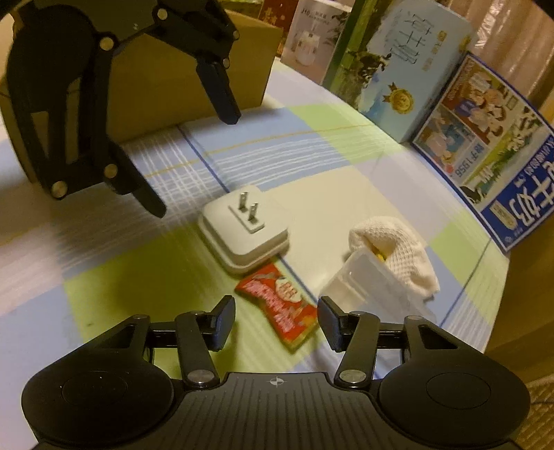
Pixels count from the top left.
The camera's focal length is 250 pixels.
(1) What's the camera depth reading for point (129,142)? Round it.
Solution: 0.24 metres
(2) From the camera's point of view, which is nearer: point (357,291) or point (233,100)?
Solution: point (233,100)
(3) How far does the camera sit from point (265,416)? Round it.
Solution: 0.04 metres
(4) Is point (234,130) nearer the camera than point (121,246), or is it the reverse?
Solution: point (121,246)
